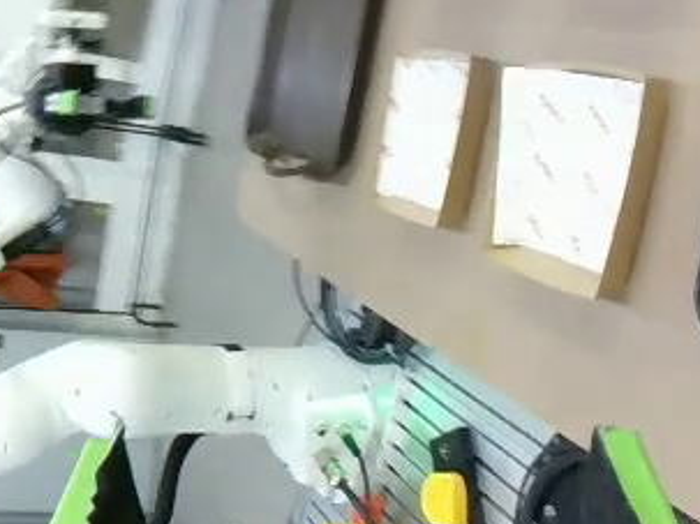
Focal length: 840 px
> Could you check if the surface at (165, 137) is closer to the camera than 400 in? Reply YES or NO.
YES
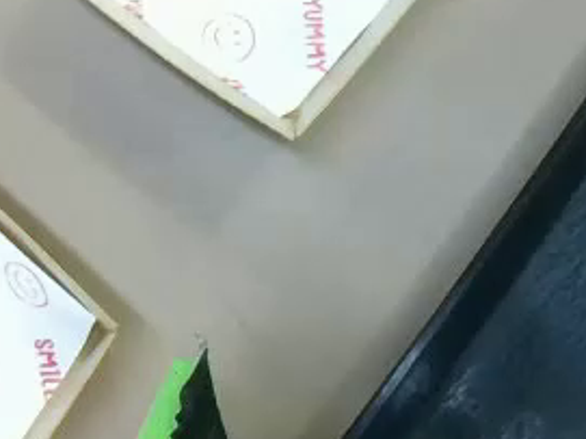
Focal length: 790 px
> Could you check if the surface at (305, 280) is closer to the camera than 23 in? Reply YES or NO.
YES
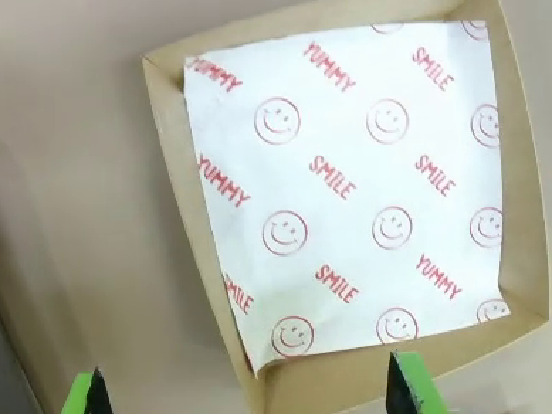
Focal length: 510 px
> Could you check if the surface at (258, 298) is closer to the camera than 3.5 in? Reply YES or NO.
NO
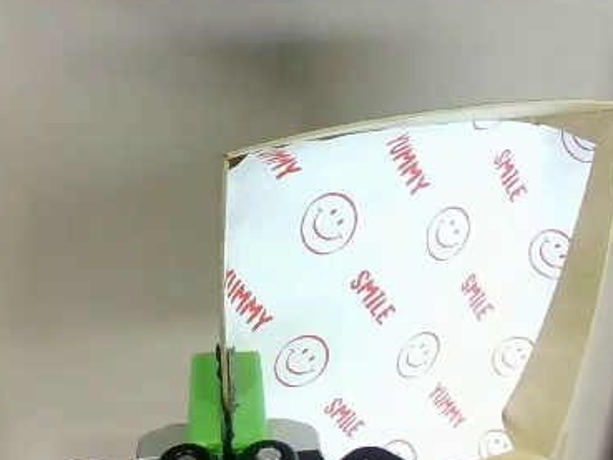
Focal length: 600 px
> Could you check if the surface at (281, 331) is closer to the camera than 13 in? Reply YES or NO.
YES
